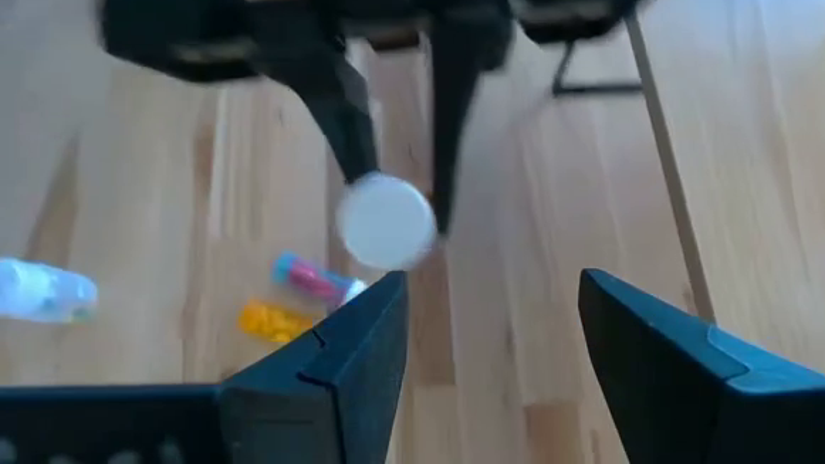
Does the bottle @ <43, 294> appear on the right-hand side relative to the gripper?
Nope
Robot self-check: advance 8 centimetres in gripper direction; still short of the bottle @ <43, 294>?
Yep
